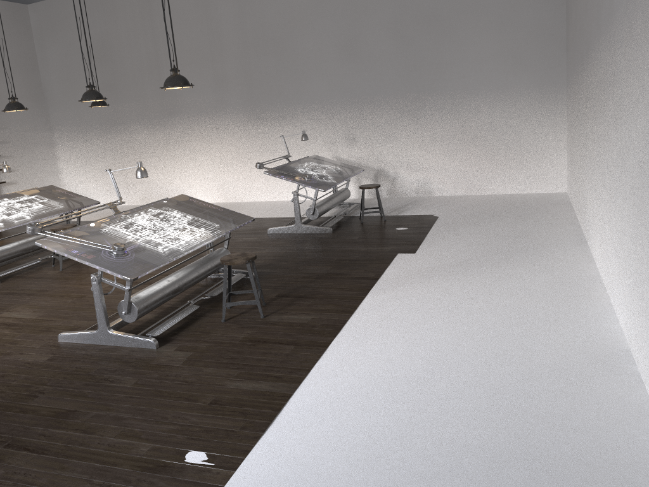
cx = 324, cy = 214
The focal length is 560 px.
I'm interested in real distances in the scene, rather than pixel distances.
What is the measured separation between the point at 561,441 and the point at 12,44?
12334 millimetres

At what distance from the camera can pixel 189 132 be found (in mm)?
11162

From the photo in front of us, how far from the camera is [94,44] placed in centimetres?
1146

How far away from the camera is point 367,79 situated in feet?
32.1

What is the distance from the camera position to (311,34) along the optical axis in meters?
9.93

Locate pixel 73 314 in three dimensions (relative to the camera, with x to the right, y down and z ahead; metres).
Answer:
(-2.40, 0.96, 5.38)

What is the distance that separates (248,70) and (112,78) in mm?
3097

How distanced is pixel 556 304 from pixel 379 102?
5.96 m

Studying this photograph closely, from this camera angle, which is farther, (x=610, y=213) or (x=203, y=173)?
(x=203, y=173)

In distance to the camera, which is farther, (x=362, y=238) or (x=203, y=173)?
(x=203, y=173)

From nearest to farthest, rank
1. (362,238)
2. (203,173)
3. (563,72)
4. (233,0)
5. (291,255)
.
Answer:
1. (291,255)
2. (362,238)
3. (563,72)
4. (233,0)
5. (203,173)

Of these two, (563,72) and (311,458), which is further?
(563,72)

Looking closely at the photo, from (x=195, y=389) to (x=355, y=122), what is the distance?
705 cm

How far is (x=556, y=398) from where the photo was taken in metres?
3.20

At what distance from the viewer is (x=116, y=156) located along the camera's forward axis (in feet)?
38.9

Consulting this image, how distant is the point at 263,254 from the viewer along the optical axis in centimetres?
693

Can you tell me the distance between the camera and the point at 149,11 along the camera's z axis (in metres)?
10.9

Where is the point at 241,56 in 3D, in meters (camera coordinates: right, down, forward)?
(-1.55, -2.94, 10.46)

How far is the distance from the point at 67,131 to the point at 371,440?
11270mm

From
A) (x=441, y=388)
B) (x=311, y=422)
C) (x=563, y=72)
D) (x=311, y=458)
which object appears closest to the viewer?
(x=311, y=458)

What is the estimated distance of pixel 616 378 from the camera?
11.0ft

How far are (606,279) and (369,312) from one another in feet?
6.64

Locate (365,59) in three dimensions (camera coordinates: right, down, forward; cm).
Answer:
(71, -268, 971)
